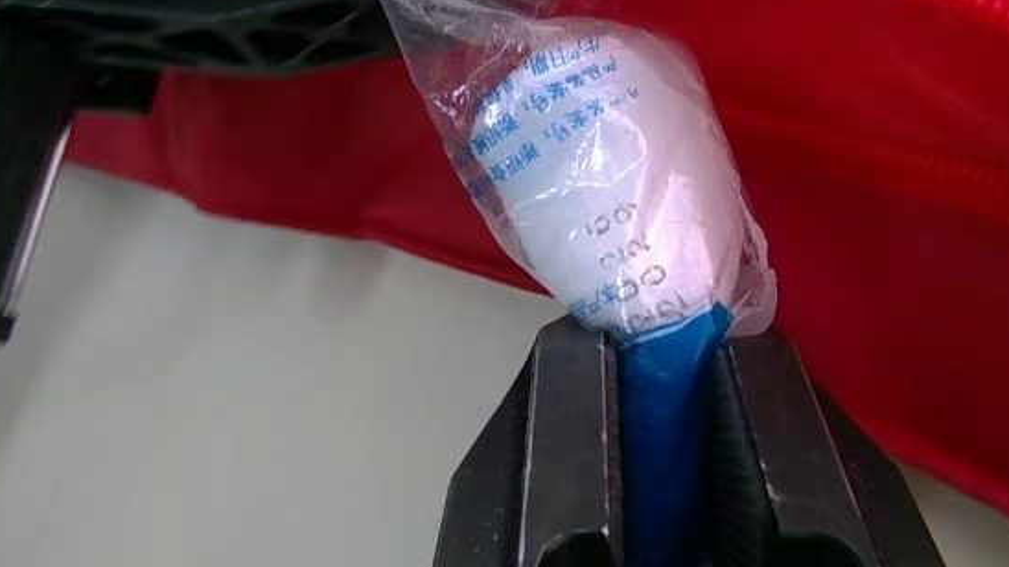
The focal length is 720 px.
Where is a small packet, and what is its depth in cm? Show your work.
Position in the image: (575, 120)
Opposite edges: (515, 260), (736, 171)
Size in pixels = √((736 − 515)² + (260 − 171)²) = 238 px
True size ≈ 2.7 cm
Distance = focal length × true size ÷ size in pixels = 720 × 2.7 ÷ 238 = 8.2 cm
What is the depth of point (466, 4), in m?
0.084
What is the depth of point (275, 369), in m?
0.168
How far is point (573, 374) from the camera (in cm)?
7.0
